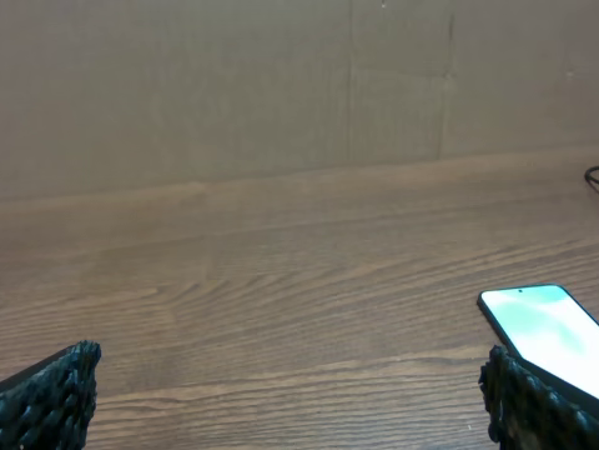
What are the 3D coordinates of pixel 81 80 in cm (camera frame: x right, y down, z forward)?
(-28.5, -18.9, 52.7)

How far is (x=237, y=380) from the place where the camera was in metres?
0.293

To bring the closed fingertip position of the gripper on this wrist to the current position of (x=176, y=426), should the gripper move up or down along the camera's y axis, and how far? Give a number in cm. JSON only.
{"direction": "down", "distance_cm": 9.8}

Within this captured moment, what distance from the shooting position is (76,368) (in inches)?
3.38

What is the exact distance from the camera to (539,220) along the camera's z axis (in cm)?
46.3

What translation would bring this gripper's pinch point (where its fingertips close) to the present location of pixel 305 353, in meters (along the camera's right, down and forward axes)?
(0.006, 0.065, 0.217)

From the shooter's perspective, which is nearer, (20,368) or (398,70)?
(20,368)

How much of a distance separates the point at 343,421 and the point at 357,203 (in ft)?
1.008

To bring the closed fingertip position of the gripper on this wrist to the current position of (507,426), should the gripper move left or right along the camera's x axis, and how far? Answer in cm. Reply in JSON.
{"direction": "right", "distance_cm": 4.9}

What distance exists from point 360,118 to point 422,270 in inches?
11.44

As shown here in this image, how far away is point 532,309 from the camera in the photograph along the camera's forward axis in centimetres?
33.0

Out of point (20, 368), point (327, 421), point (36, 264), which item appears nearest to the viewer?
point (327, 421)

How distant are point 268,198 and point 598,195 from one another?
0.422 meters

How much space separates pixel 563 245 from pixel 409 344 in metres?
0.227

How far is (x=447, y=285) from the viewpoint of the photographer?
372 millimetres

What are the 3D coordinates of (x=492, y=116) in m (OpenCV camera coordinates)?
(0.300, -0.168, 0.628)

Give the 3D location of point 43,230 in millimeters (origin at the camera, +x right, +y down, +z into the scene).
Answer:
(-319, 7, 500)

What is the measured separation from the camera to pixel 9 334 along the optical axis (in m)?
0.344

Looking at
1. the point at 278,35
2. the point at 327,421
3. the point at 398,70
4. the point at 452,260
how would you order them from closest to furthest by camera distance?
the point at 327,421 → the point at 452,260 → the point at 278,35 → the point at 398,70

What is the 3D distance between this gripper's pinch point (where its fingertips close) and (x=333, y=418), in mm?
193

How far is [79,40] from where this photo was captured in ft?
1.657

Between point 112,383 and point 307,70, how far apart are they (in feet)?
1.468

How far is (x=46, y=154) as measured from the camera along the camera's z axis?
0.565 meters

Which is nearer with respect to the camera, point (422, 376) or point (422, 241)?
point (422, 376)

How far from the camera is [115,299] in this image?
37.9cm

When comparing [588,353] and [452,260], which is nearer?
[588,353]

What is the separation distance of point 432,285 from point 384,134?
0.312 m
